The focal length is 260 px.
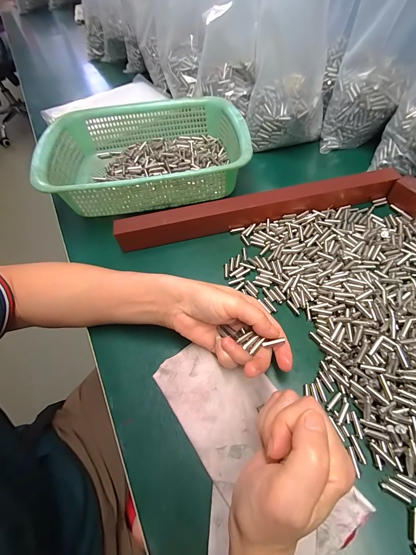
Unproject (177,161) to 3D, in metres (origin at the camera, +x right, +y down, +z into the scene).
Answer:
(-0.047, -0.187, 0.421)

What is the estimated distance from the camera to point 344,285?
290mm

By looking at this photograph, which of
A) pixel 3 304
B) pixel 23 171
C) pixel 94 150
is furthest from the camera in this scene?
pixel 23 171

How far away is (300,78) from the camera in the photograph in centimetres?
43.2

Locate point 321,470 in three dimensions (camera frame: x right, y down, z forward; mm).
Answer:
(57, 95, 130)

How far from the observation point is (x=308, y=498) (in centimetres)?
12.8

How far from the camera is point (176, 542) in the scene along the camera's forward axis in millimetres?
210

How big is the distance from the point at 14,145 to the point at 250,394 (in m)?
2.67

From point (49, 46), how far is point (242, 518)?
1.49m

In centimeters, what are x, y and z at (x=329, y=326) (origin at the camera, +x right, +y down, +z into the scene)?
(13.1, 5.1, 27.5)

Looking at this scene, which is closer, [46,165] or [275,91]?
[46,165]

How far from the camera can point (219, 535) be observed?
20.6cm

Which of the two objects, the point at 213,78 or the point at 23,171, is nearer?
the point at 213,78

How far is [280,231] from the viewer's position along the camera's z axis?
0.35m

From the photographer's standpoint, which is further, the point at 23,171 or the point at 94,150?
the point at 23,171

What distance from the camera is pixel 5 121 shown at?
2.06 meters

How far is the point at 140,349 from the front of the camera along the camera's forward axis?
29.5 cm

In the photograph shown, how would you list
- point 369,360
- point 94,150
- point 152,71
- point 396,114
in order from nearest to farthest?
point 369,360, point 396,114, point 94,150, point 152,71

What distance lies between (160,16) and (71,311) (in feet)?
2.07

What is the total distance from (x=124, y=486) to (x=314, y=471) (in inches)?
16.58

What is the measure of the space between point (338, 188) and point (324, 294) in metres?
0.16

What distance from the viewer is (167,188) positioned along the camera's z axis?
365 mm

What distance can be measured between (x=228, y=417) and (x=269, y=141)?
0.43 meters
